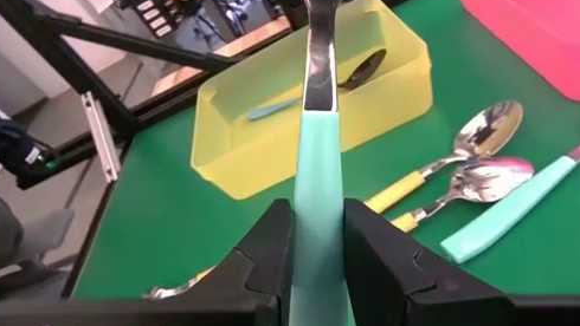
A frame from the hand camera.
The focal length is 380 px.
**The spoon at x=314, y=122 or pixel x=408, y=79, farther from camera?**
pixel x=408, y=79

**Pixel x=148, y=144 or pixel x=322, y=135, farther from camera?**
pixel x=148, y=144

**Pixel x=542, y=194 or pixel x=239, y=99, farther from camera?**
pixel x=239, y=99

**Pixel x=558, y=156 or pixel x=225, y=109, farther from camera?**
pixel x=225, y=109

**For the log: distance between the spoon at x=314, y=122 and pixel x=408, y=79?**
about 26.8 centimetres

